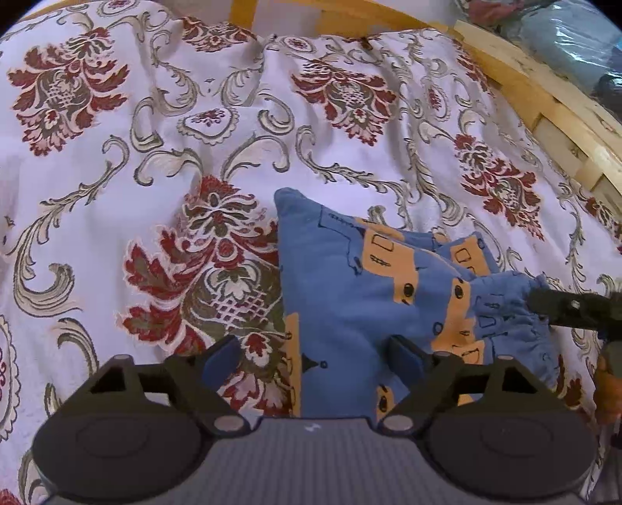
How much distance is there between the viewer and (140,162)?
8.16 inches

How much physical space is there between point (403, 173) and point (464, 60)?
1.214 ft

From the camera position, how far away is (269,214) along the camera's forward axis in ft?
0.752

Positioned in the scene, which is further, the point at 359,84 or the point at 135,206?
the point at 359,84

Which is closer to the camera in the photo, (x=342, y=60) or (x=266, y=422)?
(x=266, y=422)

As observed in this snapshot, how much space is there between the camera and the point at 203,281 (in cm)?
17.9

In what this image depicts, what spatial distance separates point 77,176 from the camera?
17.6cm

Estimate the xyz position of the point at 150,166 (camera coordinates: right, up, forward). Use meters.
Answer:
(-0.142, 0.090, 0.210)

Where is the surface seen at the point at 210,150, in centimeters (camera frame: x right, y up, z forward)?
(-9.4, 10.9, 23.3)

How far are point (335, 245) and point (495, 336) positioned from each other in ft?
0.417

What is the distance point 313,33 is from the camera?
449 mm

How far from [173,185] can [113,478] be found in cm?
21.5

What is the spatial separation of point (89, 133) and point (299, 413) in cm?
29.3

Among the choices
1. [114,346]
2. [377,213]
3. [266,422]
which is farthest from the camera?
[377,213]

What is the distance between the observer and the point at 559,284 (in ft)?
0.858

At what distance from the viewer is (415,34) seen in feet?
1.392

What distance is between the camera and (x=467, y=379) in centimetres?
7.9

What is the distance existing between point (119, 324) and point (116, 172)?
0.137 metres

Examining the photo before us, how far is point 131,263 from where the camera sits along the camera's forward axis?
0.159 metres

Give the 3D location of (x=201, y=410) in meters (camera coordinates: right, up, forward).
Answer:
(-0.028, -0.035, 0.063)

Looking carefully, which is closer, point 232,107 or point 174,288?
point 174,288

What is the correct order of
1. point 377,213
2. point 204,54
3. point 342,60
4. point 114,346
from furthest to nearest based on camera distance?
point 342,60 → point 204,54 → point 377,213 → point 114,346

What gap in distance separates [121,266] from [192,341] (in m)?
0.069
